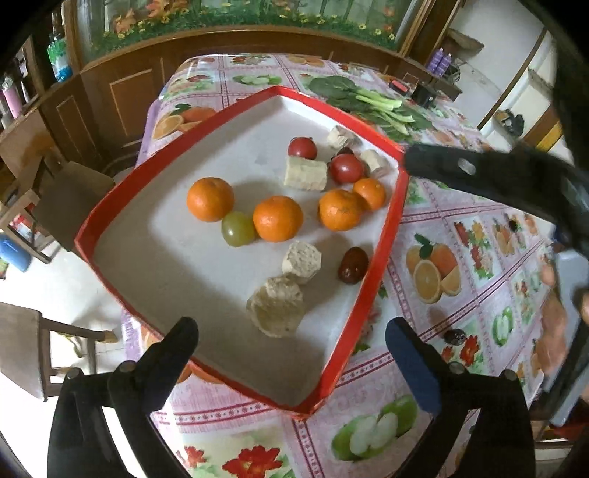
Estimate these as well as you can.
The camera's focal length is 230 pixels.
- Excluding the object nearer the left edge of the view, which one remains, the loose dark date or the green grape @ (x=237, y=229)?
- the loose dark date
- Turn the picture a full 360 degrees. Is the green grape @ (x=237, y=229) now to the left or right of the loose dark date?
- left
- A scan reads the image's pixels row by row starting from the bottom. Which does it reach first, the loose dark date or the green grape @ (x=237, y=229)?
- the loose dark date
